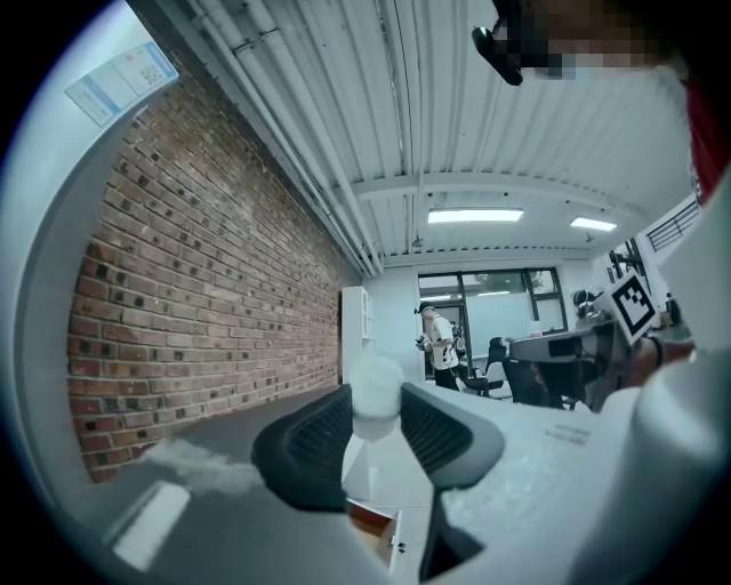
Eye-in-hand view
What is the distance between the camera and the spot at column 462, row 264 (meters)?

3.178 m

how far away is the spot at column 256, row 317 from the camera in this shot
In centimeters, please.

89.4 cm

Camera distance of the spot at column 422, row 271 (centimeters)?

339.7 cm

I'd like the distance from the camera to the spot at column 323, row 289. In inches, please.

71.2 in

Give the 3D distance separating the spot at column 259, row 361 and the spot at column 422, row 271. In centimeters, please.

317.9 cm

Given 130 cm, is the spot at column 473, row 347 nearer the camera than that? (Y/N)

N

